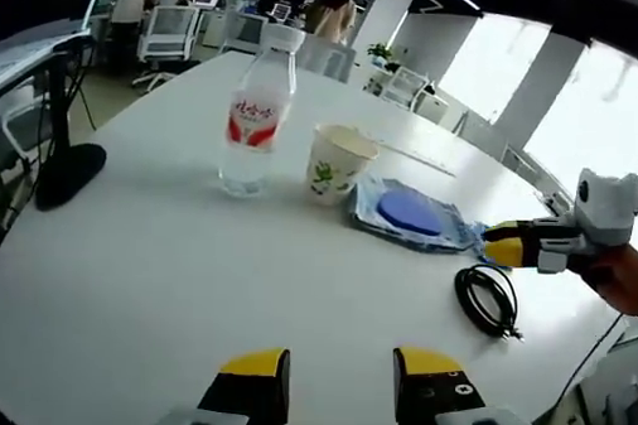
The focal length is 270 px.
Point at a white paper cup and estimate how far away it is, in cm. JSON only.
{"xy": [343, 153], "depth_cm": 25.9}
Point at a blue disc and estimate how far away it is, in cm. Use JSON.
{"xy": [400, 207], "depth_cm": 36.2}
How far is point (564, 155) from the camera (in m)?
1.899
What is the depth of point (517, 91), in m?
2.449
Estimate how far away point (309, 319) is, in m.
0.199
